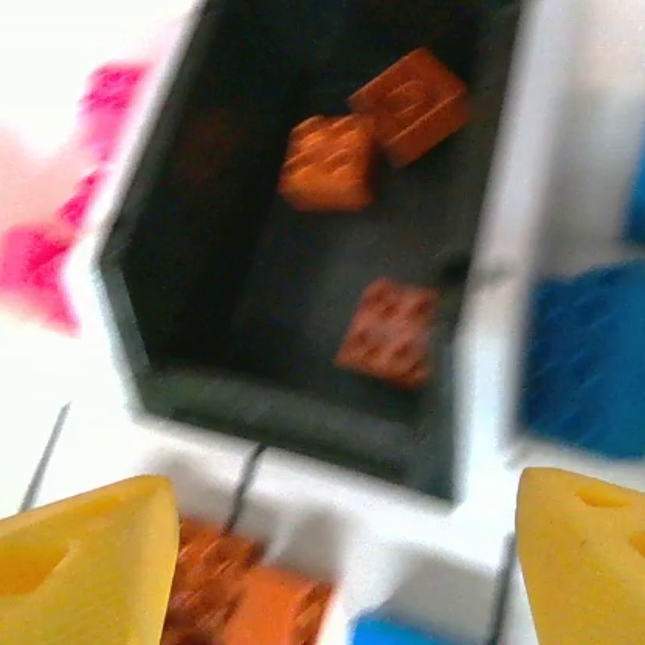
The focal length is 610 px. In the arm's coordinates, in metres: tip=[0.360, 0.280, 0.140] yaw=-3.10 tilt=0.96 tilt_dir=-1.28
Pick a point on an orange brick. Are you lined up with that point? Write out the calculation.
Orange brick: at (332, 152)
Going straight down, the gripper lands at: (475, 543)
Error right in the picture ≈ -0.035 m
Error up in the picture ≈ 0.146 m
Picture right, in the arm's axes = (cos(yaw), sin(yaw)) = (cos(-3.10), sin(-3.10)) = (-0.999, -0.042)
Picture up, in the arm's axes = (-sin(yaw), cos(yaw)) = (0.042, -0.999)
Move = error right × picture right + error up × picture up = -0.035 × (-0.999, -0.042) + 0.146 × (0.042, -0.999) = (0.041, -0.144) m
New position = tip + move = (0.360, 0.280) + (0.041, -0.144) = (0.401, 0.136) m
Distance to move = √(0.041² + (-0.144)²) = 0.150 m
Lined up (within 0.02 m)? 0.150 ≥ 0.02, so no
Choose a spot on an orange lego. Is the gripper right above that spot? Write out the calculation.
Orange lego: at (414, 101)
Going straight down, the gripper lands at: (475, 543)
Error right in the picture ≈ 0.000 m
Error up in the picture ≈ 0.162 m
Picture right, in the arm's axes = (cos(yaw), sin(yaw)) = (cos(-3.10), sin(-3.10)) = (-0.999, -0.042)
Picture up, in the arm's axes = (-sin(yaw), cos(yaw)) = (0.042, -0.999)
Move = error right × picture right + error up × picture up = 0.000 × (-0.999, -0.042) + 0.162 × (0.042, -0.999) = (0.007, -0.162) m
New position = tip + move = (0.360, 0.280) + (0.007, -0.162) = (0.367, 0.118) m
Distance to move = √(0.007² + (-0.162)²) = 0.162 m
Lined up (within 0.02 m)? 0.162 ≥ 0.02, so no
